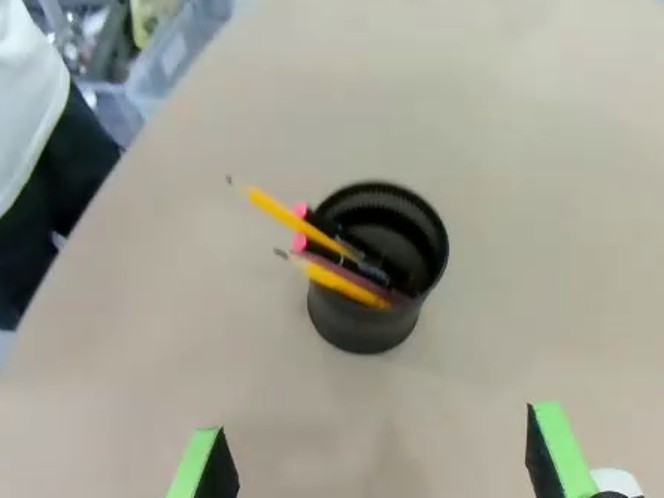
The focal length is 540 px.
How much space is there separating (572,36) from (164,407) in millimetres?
545

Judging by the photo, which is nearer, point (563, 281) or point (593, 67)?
point (563, 281)

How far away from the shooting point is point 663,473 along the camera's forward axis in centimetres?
33.4

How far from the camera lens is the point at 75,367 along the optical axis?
36.7cm

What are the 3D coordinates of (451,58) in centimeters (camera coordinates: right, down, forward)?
(11.5, -18.9, 50.2)

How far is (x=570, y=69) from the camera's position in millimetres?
504

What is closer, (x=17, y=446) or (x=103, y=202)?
(x=17, y=446)

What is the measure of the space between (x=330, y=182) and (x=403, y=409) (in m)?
0.188

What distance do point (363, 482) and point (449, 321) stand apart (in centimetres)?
13.2

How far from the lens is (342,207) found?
0.328m

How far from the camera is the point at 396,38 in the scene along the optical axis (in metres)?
0.512

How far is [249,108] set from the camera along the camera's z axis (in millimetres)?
470

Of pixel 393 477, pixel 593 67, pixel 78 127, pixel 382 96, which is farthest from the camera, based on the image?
pixel 78 127

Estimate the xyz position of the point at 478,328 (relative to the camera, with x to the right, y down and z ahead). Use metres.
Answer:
(0.107, 0.059, 0.385)

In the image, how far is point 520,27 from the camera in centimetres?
52.9

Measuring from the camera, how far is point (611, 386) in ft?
1.197

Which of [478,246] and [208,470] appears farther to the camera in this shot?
[478,246]

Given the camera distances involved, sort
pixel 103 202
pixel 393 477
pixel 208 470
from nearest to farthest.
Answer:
1. pixel 208 470
2. pixel 393 477
3. pixel 103 202

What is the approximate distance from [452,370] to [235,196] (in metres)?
0.217

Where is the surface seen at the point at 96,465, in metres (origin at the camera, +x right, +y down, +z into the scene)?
(-0.170, 0.150, 0.337)

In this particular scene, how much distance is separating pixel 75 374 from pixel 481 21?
1.678ft

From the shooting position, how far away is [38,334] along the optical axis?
1.237ft

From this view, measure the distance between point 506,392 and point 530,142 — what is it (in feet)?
0.753
